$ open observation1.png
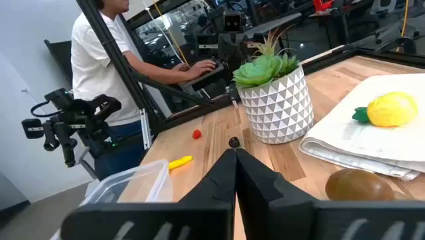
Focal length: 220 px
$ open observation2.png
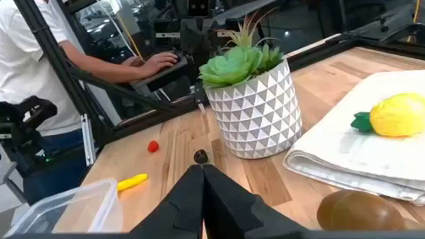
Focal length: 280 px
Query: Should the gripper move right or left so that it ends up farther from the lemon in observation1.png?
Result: Left
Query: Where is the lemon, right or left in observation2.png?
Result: Right
